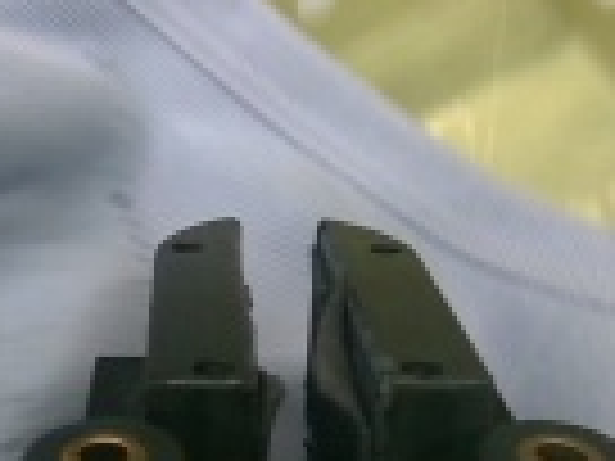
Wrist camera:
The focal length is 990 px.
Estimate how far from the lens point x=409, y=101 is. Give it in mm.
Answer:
around 213 millimetres
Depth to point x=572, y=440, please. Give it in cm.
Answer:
around 7.9 centimetres
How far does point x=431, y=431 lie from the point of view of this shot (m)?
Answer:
around 0.083 metres
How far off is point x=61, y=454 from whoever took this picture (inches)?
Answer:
around 2.9 inches
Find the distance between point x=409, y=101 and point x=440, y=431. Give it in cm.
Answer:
around 13.8 centimetres
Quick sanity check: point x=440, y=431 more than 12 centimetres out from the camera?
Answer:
no
